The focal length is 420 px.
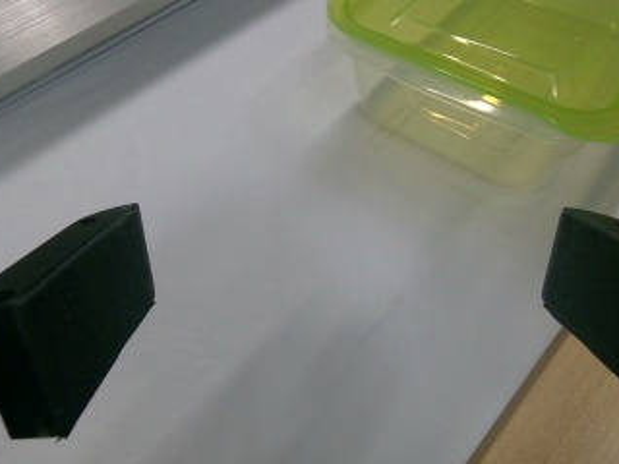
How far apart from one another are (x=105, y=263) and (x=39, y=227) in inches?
4.55

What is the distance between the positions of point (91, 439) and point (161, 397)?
23 mm

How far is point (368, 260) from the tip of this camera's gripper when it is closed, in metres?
0.045

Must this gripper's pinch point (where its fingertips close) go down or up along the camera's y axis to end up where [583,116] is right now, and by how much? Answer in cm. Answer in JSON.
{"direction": "up", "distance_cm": 3.5}

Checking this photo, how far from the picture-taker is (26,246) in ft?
0.547

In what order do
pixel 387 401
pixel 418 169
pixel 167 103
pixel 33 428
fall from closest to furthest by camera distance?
pixel 33 428
pixel 387 401
pixel 418 169
pixel 167 103

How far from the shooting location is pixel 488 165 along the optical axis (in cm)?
17.5

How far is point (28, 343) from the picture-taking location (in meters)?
0.062

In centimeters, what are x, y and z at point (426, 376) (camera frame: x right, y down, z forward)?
(3.7, 4.6, 13.2)

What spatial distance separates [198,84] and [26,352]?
17.6 cm

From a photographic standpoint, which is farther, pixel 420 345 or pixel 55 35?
pixel 55 35

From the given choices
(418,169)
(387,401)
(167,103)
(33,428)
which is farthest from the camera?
(167,103)

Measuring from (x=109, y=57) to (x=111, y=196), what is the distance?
0.316ft

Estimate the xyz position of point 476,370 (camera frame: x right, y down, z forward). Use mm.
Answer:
(53, 44, 132)

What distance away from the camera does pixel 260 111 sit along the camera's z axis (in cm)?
19.9

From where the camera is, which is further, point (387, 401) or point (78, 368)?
point (387, 401)

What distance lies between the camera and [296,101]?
7.91 inches

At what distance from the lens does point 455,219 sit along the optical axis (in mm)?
162

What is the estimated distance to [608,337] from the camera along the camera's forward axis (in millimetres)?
78

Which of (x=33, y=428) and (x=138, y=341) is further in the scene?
(x=138, y=341)

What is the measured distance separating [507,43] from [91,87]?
0.211 metres

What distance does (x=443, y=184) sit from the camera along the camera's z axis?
6.73 inches

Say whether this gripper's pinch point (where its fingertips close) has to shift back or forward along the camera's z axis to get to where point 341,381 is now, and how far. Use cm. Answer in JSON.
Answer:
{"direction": "forward", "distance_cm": 2.1}

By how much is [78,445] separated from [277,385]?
0.204 feet

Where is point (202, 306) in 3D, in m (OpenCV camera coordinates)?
(-0.038, 0.026, 0.149)

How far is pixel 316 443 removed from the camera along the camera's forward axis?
0.123m

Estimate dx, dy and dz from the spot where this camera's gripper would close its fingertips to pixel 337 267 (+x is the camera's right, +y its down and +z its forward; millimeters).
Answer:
(-2, 11, 43)
